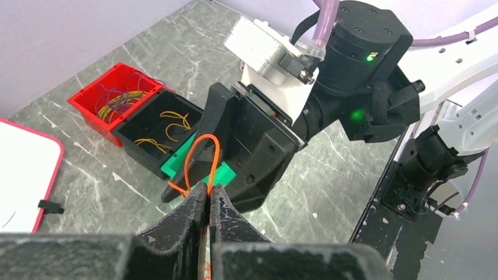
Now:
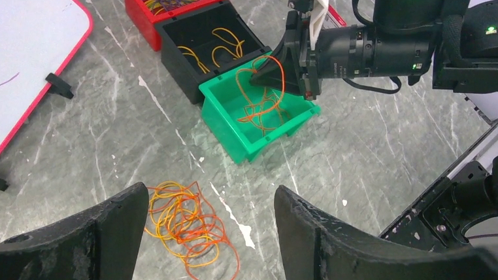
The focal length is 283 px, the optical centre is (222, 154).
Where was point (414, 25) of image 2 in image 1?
moved
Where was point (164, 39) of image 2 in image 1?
[122, 139]
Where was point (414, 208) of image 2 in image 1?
[375, 198]
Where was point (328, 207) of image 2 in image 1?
[302, 224]
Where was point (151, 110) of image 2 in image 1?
[131, 197]
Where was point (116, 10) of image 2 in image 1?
[78, 125]
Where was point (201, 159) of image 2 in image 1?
hidden
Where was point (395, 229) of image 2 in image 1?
[365, 222]
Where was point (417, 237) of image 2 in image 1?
[385, 221]
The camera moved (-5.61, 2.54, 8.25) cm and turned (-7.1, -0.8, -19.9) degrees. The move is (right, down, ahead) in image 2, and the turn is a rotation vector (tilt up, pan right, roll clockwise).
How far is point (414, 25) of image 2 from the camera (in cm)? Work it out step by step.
In image 1: it moved, so can't triangulate
Depth by eye ≈ 26.3 cm
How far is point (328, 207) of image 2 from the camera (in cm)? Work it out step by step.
In image 1: (302, 224)
Lens distortion: small
With the camera's turn undone = (302, 224) rotated by (7.1, 0.8, 19.9) degrees = (282, 211)
Disparity in x = 282 - 328 = -46 px
Pixels from centre = 282 - 222 = 60 px
Depth = (focal length * move right - pixels from centre * move ahead) / disparity = (283 * (-5.61) - 60 * 8.25) / (-46) = (-1587.63 - 495) / (-46) = -2082.63 / (-46) = 45.3 cm
